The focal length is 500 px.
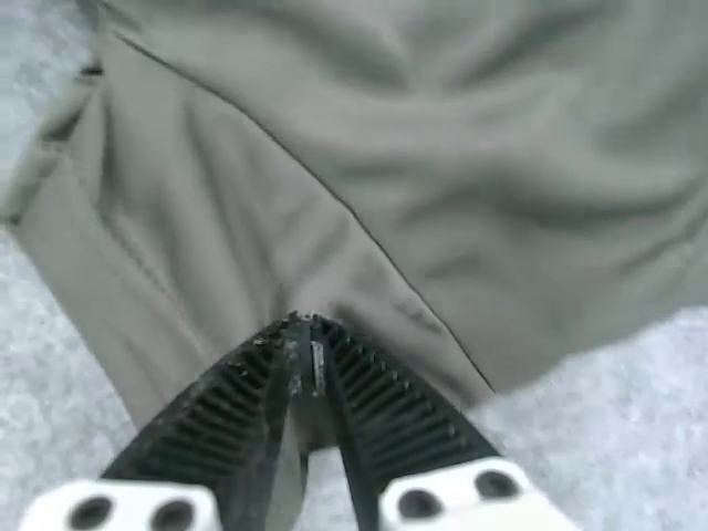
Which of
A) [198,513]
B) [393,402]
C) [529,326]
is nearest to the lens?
[198,513]

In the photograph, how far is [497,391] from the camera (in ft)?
0.554

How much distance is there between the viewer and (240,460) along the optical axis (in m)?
0.084

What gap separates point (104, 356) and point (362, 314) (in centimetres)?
7.2

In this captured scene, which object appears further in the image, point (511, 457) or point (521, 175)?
point (511, 457)

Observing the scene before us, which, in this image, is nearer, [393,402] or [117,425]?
[393,402]

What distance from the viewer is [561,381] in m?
0.178

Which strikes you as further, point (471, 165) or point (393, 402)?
point (471, 165)

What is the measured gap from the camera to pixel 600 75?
14.3cm

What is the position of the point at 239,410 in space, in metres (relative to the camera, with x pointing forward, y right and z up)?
(0.096, -0.021, -0.029)

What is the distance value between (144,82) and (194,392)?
75 mm

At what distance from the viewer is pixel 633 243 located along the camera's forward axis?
16.1 cm

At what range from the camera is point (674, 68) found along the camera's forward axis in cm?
14.5

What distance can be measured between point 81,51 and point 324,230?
0.237ft

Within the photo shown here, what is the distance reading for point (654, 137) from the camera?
15.2cm

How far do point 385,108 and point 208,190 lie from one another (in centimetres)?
5.2

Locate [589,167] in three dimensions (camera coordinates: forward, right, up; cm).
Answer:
(14.8, 7.0, 2.7)

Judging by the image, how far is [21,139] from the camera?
0.120m

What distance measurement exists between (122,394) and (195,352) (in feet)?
0.083

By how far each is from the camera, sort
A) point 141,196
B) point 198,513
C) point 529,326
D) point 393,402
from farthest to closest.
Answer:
1. point 529,326
2. point 141,196
3. point 393,402
4. point 198,513

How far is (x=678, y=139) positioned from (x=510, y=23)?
67mm

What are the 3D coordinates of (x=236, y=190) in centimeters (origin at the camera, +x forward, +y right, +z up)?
(13.2, -2.9, 1.8)

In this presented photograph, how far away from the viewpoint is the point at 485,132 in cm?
14.0
